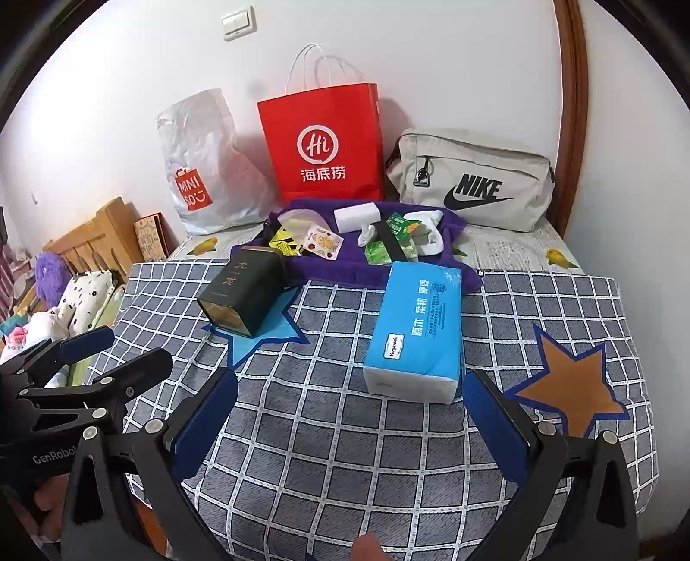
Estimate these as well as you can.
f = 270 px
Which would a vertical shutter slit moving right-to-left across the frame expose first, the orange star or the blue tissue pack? the orange star
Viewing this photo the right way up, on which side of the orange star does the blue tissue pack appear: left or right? left
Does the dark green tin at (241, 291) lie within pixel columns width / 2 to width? no
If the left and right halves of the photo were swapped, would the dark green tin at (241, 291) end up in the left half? no
